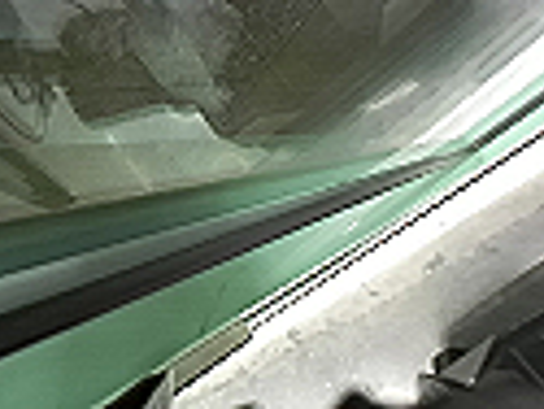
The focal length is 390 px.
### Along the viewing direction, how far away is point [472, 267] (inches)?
40.3

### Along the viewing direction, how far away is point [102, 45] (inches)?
5.2

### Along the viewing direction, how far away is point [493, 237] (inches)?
38.8

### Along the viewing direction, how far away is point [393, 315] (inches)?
45.8

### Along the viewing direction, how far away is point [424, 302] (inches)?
43.5

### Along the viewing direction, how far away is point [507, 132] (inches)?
27.8

